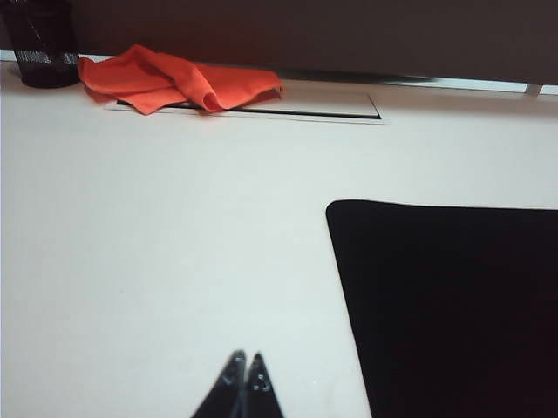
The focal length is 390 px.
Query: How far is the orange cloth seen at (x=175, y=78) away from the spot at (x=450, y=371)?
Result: roughly 19.7 inches
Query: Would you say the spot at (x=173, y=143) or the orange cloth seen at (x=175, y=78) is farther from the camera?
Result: the orange cloth seen at (x=175, y=78)
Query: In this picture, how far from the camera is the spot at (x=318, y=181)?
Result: roughly 17.4 inches
